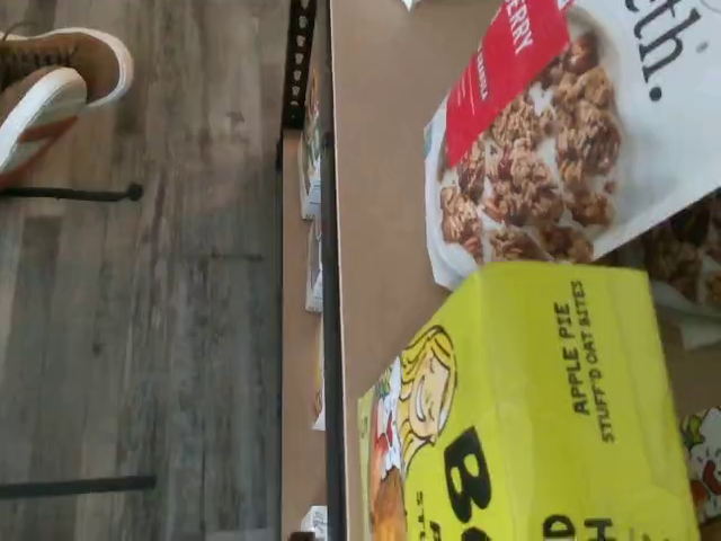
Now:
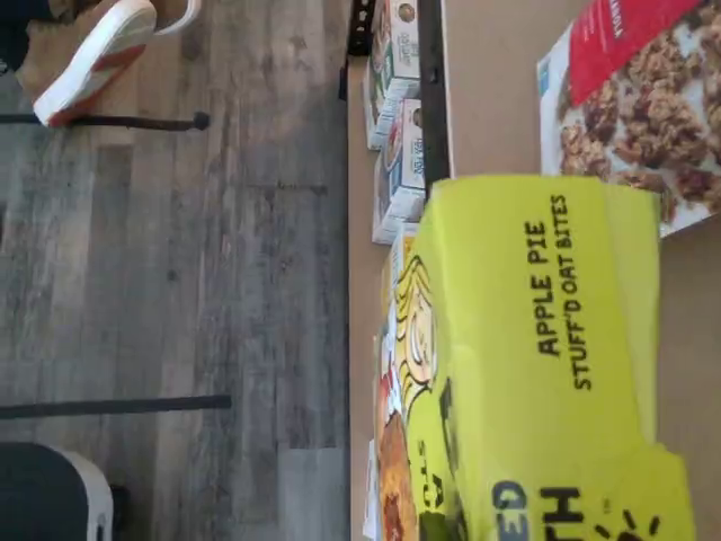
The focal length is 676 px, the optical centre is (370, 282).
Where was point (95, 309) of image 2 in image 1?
[13, 385]
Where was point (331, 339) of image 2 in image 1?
[265, 412]
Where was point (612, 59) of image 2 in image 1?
[479, 120]
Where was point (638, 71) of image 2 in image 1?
[500, 131]
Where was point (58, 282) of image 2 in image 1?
out of view
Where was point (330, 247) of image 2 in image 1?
[265, 316]
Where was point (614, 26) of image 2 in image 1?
[481, 89]
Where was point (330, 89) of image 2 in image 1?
[267, 160]
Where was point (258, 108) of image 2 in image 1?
[193, 179]
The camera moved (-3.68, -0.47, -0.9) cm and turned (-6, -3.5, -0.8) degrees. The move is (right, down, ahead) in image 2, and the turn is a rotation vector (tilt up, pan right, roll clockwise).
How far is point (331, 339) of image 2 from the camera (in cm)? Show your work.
In image 1: (265, 412)
Lens distortion: small
Without the rotation = (265, 412) rotated by (6, 3.5, 0.8) degrees = (307, 338)
Shift in x = 307 − 331 = -24 px
Pixels from centre = 307 − 370 = -63 px
Depth = (focal length × move right − pixels from centre × move ahead) / shift = (676 × (-3.68) − (-63) × (-0.9)) / (-24) = (-2487.68 − 56.7) / (-24) = -2544.38 / (-24) = 106.0 cm
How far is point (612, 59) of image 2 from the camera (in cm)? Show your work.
In image 1: (479, 120)
Lens distortion: small
Without the rotation = (479, 120) rotated by (6, 3.5, 0.8) degrees = (529, 42)
Shift in x = 529 − 612 = -83 px
Pixels from centre = 529 − 370 = 159 px
Depth = (focal length × move right − pixels from centre × move ahead) / shift = (676 × (-3.68) − 159 × (-0.9)) / (-83) = (-2487.68 − (-143.1)) / (-83) = -2344.58 / (-83) = 28.2 cm
